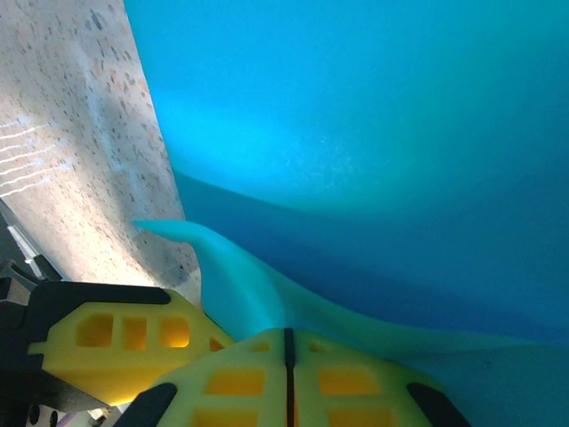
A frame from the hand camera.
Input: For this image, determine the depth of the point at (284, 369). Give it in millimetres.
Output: Approx. 67 millimetres.
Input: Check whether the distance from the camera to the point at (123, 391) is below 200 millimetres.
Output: Yes.
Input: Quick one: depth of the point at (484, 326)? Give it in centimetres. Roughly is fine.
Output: Approx. 5 centimetres.
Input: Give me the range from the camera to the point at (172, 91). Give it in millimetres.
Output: Approx. 81 millimetres.
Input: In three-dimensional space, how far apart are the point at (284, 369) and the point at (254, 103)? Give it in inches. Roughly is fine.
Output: Approx. 2 inches.
